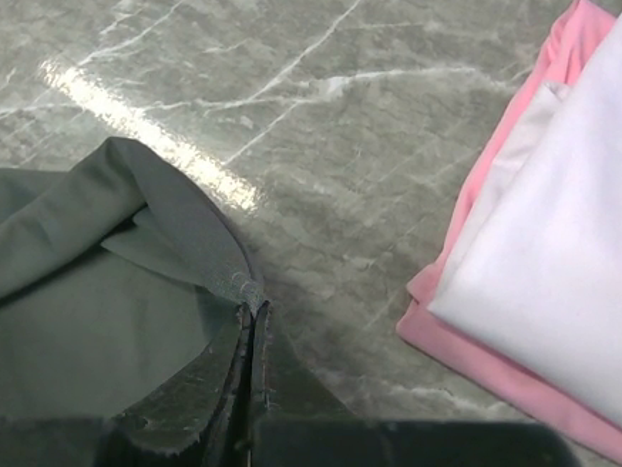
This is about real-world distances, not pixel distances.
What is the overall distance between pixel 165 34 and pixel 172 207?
12.6 centimetres

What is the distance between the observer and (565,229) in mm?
266

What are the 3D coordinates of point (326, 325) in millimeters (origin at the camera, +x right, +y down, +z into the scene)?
(8, 51, 314)

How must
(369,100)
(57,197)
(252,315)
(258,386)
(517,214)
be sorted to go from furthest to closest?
1. (369,100)
2. (57,197)
3. (517,214)
4. (252,315)
5. (258,386)

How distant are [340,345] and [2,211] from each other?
0.210 metres

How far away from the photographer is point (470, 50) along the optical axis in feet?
1.087

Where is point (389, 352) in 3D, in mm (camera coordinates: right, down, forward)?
(43, 66, 311)

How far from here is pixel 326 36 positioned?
1.102 feet

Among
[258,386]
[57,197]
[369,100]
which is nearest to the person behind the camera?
[258,386]

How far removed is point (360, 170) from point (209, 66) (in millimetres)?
111

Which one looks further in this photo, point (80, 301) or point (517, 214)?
point (80, 301)

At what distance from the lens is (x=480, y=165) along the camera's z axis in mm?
311

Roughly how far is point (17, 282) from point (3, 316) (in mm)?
26

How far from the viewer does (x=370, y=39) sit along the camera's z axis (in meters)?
0.334

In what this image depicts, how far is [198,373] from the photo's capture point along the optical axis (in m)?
0.096

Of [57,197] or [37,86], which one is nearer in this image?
[57,197]

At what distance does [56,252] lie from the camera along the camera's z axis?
308 millimetres

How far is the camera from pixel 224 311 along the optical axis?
1.031 ft

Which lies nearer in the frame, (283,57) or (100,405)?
(100,405)

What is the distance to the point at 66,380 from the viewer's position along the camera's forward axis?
314 mm

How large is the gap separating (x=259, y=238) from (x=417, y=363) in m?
0.112

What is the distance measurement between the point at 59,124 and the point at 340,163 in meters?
0.174

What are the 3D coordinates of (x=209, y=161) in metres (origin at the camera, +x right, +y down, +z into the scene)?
(-0.060, -0.042, 0.329)
